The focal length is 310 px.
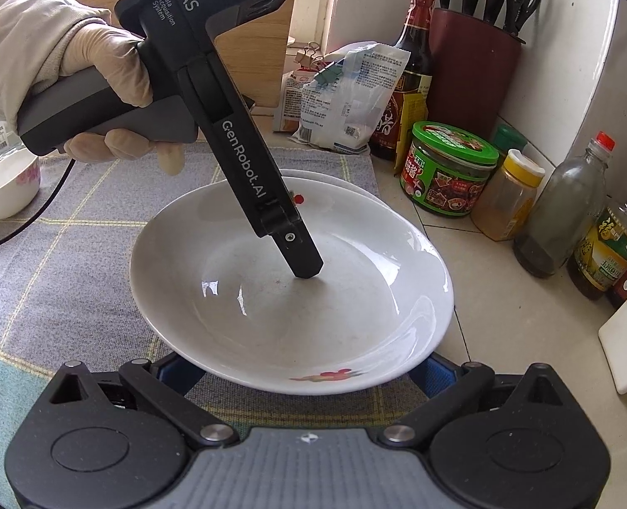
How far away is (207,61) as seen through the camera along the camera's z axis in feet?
0.344

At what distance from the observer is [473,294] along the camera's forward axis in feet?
0.815

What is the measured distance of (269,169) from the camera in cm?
12.1

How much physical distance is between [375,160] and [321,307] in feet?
0.974

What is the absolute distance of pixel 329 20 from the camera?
0.366m

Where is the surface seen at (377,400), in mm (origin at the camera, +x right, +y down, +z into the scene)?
(40, 90, 174)

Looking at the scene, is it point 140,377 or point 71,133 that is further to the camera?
point 71,133

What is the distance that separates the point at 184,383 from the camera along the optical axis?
3.89 inches

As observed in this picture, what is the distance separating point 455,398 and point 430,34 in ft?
1.328

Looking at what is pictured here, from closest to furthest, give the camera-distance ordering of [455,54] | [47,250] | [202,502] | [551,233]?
[202,502] → [47,250] → [551,233] → [455,54]

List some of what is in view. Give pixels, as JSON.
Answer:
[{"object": "small bowl", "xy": [8, 186]}]

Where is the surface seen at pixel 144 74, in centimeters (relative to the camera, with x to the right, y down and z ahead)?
(-8.2, -9.0, 11.6)

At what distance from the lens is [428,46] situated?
0.965ft

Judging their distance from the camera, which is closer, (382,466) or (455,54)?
(382,466)

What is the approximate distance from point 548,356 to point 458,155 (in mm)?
209

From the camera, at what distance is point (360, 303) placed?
6.10 inches

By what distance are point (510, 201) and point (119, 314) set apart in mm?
375

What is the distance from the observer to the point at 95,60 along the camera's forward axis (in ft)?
0.345
